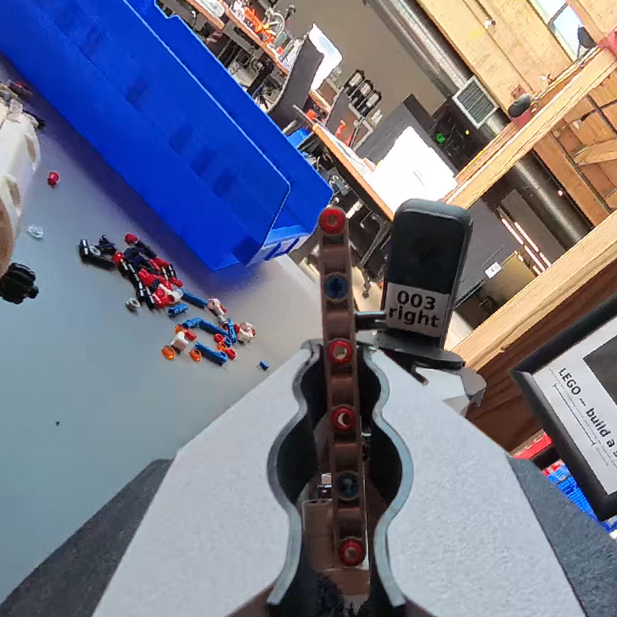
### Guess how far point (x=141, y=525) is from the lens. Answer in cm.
about 7.9 centimeters

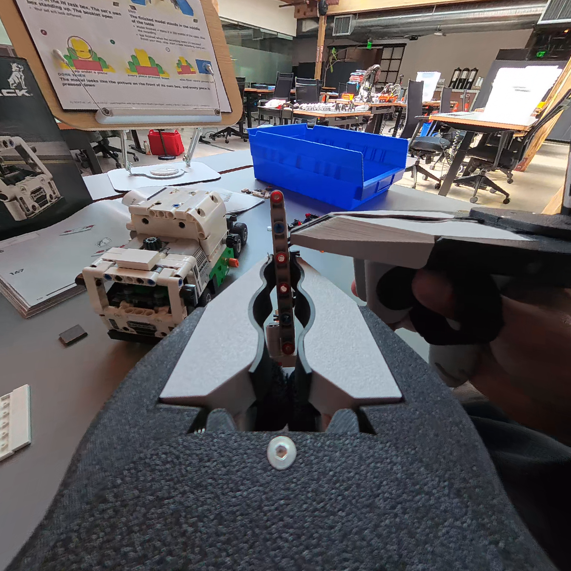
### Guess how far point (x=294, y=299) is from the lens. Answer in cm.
about 13.3 centimeters

